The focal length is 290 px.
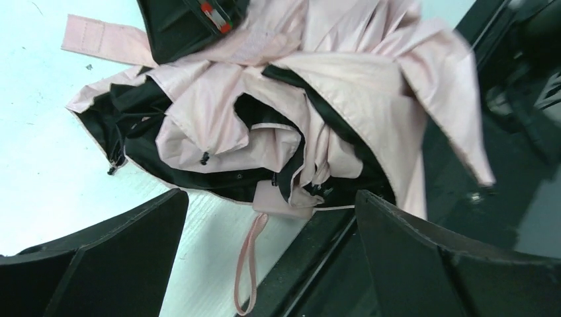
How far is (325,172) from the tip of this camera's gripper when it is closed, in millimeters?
35

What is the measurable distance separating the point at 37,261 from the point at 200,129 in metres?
0.096

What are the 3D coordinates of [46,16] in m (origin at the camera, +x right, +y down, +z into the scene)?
(-0.195, -0.122, 0.238)

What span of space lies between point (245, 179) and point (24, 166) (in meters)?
0.168

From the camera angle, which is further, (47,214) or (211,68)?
(47,214)

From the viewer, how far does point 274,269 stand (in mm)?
229

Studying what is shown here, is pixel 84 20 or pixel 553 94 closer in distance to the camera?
pixel 84 20

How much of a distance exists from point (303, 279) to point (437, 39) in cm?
19.3

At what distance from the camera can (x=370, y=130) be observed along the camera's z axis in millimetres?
146

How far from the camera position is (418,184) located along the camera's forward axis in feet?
0.562

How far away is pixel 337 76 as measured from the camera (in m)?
0.148

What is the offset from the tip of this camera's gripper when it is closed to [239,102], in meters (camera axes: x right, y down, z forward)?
(-0.016, -0.049, 0.004)

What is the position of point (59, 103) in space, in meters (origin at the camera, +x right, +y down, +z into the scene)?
(-0.175, -0.047, 0.226)

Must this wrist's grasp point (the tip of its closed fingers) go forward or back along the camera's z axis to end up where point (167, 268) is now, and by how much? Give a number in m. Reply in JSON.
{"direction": "back", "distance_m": 0.023}

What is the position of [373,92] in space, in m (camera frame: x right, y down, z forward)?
(0.050, -0.037, 0.150)

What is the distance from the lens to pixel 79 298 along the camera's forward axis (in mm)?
72

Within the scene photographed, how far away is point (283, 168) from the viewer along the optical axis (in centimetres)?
16.9

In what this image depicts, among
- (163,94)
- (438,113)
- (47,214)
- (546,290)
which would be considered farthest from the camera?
(47,214)

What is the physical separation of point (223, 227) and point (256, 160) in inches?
3.43

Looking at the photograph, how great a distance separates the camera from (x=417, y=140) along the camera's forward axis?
17.1 centimetres

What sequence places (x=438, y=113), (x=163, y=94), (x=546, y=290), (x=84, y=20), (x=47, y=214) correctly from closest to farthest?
(x=546, y=290) → (x=438, y=113) → (x=163, y=94) → (x=47, y=214) → (x=84, y=20)

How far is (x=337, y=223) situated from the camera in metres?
0.244

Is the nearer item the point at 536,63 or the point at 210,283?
the point at 210,283

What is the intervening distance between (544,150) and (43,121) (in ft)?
1.500

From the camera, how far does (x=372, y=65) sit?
0.500ft

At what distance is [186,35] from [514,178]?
1.060 feet

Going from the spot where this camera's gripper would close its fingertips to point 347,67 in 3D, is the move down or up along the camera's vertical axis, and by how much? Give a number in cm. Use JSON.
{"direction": "up", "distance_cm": 6.6}
